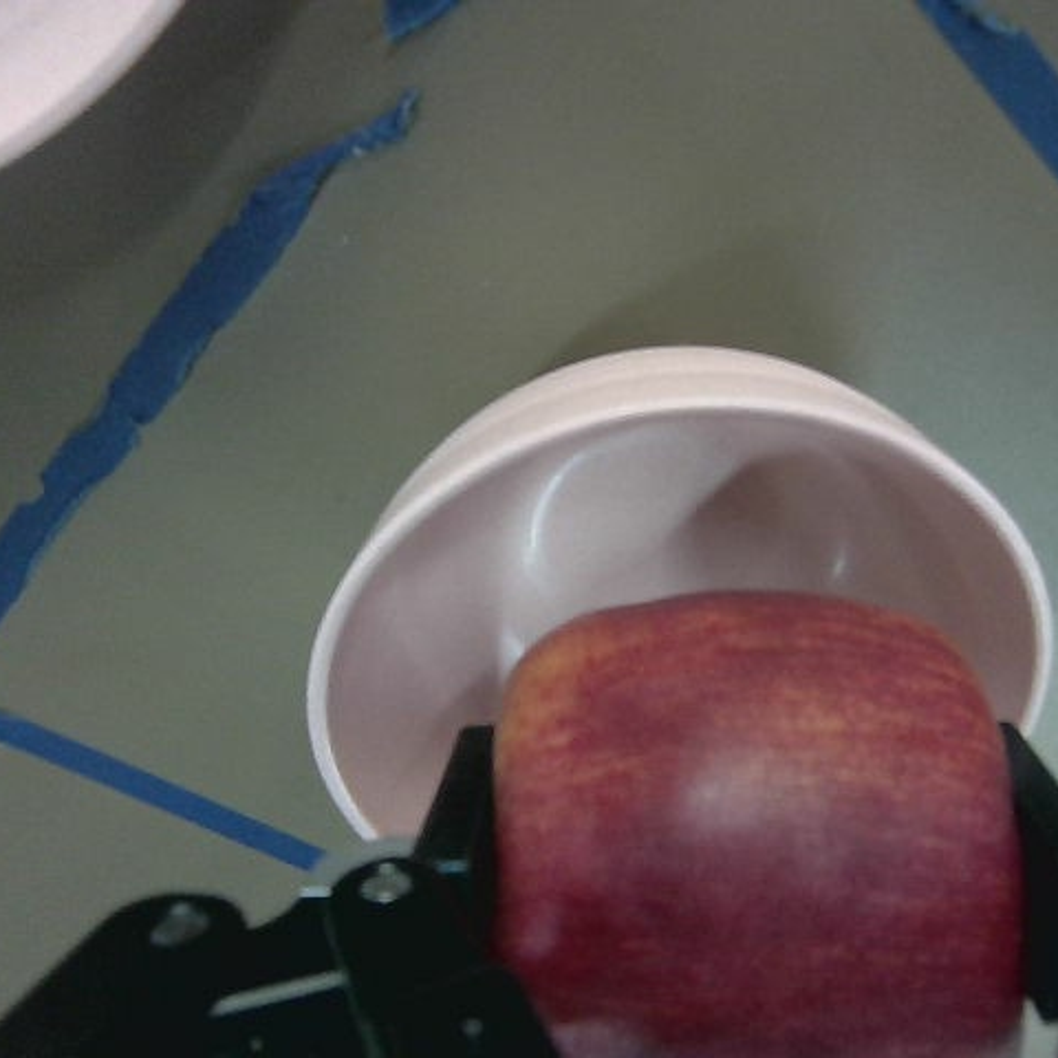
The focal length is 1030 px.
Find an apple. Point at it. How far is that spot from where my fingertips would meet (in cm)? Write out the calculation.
Where the fingertips would meet: pixel (735, 775), depth ≈ 15.9 cm
Apple: pixel (759, 854), depth ≈ 11.3 cm
Forward = object depth − fingertip depth = 11.3 − 15.9 = -4.6 cm
Right of the fingertips ≈ -0.1 cm
Down from the fingertips ≈ -0.3 cm
Distance = √(forward² + right² + down²) = √((-4.6)² + (-0.1)² + (-0.3)²) = 4.6 cm
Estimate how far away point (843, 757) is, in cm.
11.8
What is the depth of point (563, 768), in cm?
12.1
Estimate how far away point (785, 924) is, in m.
0.112
